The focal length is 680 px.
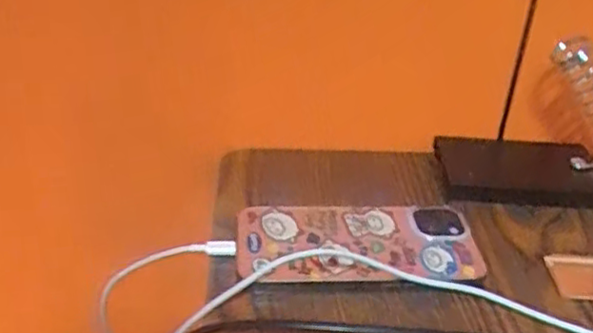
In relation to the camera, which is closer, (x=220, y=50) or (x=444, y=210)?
(x=220, y=50)

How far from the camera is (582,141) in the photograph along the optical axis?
480 mm

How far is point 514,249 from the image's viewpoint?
0.400 m

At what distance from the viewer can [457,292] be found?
14.62 inches

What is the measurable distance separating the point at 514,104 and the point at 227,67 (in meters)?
0.228

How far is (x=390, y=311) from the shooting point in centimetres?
36.3

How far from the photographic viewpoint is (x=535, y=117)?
0.478 meters

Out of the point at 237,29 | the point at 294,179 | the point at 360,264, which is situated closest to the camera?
the point at 237,29

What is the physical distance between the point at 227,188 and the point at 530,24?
0.222 metres

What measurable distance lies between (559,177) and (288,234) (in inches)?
7.53

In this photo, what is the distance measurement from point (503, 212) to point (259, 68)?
179 millimetres

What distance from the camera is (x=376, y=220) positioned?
1.325 ft

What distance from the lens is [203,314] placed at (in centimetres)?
34.9

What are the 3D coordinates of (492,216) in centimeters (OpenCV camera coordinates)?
(12.2, 3.1, 41.8)

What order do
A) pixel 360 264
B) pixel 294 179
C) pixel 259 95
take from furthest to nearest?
pixel 294 179, pixel 259 95, pixel 360 264

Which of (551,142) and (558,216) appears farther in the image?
(551,142)

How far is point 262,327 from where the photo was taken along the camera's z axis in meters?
0.346

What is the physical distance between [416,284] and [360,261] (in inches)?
1.33

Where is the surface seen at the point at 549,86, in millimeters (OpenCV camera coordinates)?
(174, -55, 462)

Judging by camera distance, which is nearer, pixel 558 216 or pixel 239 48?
pixel 239 48

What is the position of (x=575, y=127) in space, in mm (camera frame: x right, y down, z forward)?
(197, -27, 474)

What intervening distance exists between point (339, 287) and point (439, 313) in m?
0.056

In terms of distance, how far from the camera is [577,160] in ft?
1.502
